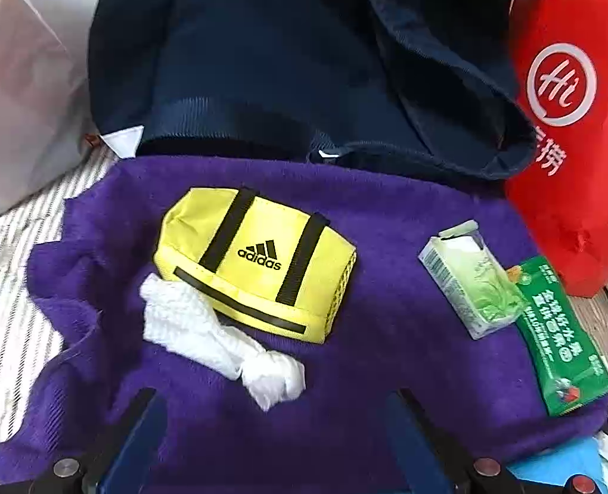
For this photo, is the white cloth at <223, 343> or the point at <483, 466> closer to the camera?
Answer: The point at <483, 466>.
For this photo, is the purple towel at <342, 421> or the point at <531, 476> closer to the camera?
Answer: The point at <531, 476>.
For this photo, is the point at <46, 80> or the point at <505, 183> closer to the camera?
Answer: The point at <46, 80>.
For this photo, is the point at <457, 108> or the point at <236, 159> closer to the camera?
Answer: The point at <236, 159>.
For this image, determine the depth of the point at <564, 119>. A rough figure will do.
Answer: 10 inches.
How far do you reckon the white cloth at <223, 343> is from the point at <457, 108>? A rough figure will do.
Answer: 10 inches.
